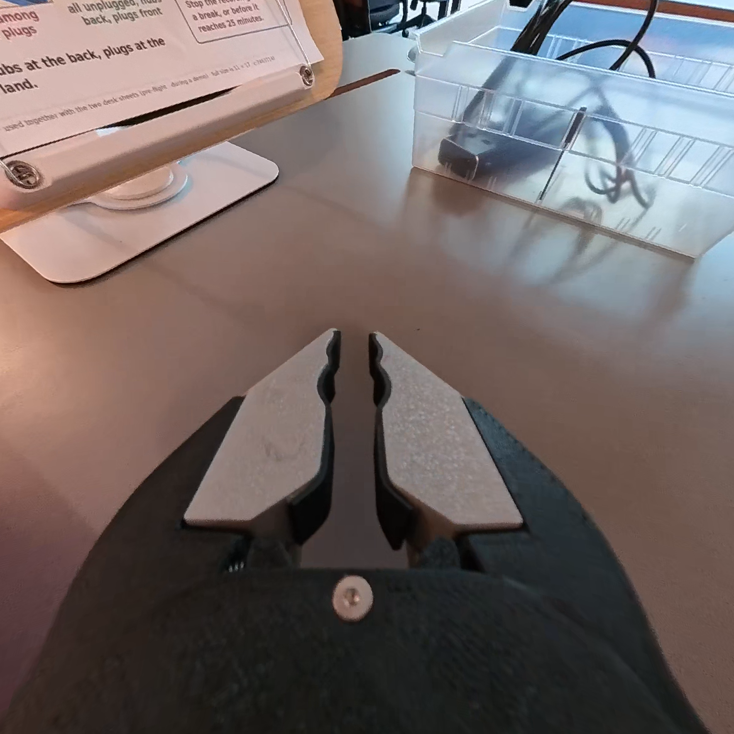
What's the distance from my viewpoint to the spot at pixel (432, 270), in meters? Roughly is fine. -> Depth: 0.26 m.
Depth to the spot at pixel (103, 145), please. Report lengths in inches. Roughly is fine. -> The camera is 6 in from the spot at pixel (103, 145).
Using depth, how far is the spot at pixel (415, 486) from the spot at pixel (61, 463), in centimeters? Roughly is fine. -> Estimated: 19 cm.
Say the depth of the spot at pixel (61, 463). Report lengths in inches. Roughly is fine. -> Depth: 7 in.
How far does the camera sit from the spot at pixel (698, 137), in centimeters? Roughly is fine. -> It's roughly 23 cm from the lens.
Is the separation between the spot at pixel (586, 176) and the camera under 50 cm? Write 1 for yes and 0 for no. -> 1
